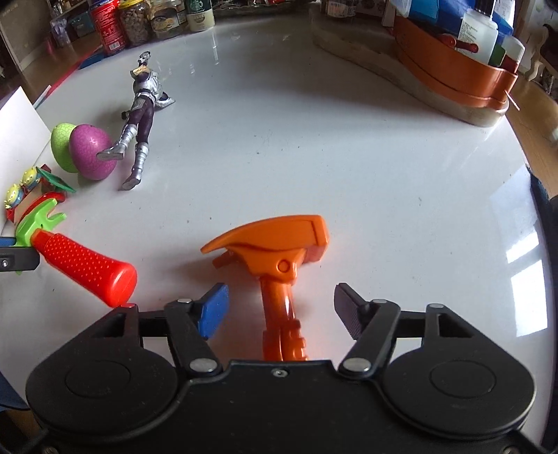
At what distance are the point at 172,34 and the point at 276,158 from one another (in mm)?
436

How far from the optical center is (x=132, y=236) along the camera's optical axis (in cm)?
19.5

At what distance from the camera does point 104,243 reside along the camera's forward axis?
0.193m

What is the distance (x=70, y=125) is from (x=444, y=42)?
402 mm

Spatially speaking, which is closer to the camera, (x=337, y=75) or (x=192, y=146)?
(x=192, y=146)

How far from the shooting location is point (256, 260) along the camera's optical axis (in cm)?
12.9

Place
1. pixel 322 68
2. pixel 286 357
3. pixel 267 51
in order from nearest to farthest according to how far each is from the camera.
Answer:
pixel 286 357 < pixel 322 68 < pixel 267 51

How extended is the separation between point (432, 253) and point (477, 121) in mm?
219

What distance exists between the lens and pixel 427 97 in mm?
257

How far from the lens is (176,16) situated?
0.361 meters

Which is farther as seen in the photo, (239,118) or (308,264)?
(239,118)

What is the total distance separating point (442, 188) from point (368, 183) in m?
0.077

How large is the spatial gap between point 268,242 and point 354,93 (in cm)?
24.2

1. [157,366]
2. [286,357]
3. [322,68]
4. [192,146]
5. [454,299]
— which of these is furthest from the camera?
[322,68]

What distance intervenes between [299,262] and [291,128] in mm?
163

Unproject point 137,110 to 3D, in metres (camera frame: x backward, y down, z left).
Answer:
(-0.206, -0.115, 0.141)

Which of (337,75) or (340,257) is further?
(337,75)

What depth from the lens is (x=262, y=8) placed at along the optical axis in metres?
0.394

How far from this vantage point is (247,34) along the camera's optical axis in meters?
0.371

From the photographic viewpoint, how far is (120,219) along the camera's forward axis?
0.667 feet

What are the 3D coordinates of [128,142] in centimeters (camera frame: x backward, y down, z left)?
(-18.8, -7.5, 13.3)

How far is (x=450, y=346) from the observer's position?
0.182 ft

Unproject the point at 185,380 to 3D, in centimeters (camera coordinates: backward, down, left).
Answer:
(-5.1, 3.5, 2.3)
